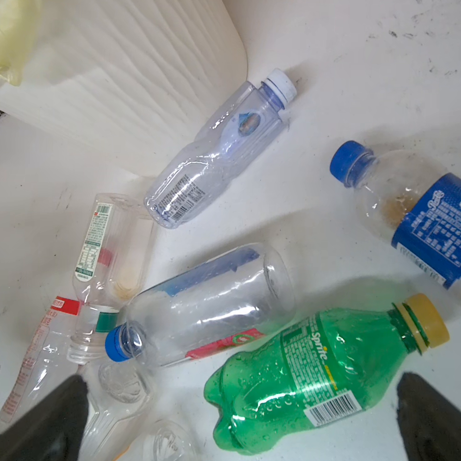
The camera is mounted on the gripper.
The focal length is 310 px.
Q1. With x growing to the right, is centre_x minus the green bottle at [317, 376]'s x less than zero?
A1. Yes.

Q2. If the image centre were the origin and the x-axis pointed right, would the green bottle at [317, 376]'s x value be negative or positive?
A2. Positive.

